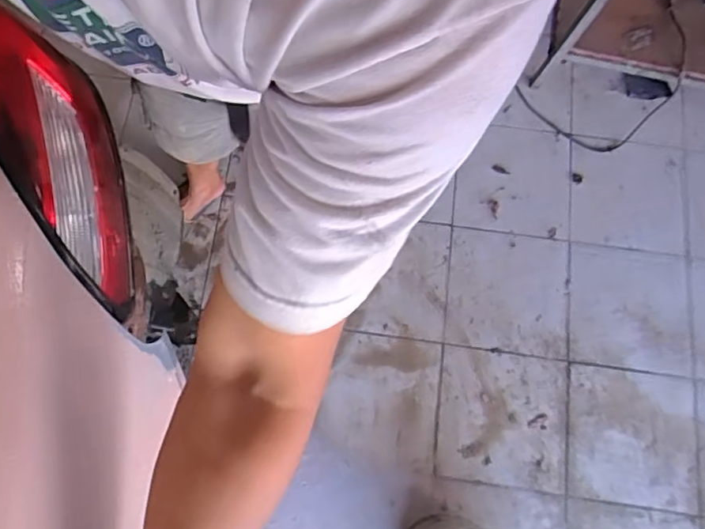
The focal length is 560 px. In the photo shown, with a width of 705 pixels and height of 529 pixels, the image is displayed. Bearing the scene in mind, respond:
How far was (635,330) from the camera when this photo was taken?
142.0 cm

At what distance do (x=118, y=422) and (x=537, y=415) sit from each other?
1134 mm

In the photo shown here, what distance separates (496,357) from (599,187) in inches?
20.67

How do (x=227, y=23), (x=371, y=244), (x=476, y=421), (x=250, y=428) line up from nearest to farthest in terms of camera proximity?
1. (x=227, y=23)
2. (x=371, y=244)
3. (x=250, y=428)
4. (x=476, y=421)

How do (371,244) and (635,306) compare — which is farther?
(635,306)

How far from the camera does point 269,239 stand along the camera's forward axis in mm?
259

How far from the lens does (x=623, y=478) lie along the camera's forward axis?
1.354 meters

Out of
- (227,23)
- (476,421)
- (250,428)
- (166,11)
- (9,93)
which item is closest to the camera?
(227,23)

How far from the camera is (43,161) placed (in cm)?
45.8

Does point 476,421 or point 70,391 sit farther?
point 476,421

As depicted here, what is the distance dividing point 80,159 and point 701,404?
1.431 meters

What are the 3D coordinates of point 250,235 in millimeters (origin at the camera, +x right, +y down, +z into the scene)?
(-49, -15, 261)

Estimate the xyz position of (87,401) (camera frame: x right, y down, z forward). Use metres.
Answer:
(-0.196, 0.099, 0.406)

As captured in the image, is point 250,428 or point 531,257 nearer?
point 250,428

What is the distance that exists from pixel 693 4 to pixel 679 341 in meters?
0.821

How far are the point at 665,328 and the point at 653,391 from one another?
15.7cm

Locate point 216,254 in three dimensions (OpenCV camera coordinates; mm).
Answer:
(-346, -30, 1392)

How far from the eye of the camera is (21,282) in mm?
368

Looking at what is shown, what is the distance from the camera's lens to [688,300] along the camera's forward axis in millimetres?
1435

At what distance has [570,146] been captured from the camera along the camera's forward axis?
150.8 cm

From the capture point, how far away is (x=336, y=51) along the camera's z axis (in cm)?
18.4

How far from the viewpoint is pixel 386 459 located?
4.358ft

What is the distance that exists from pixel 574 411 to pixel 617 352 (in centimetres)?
17.8
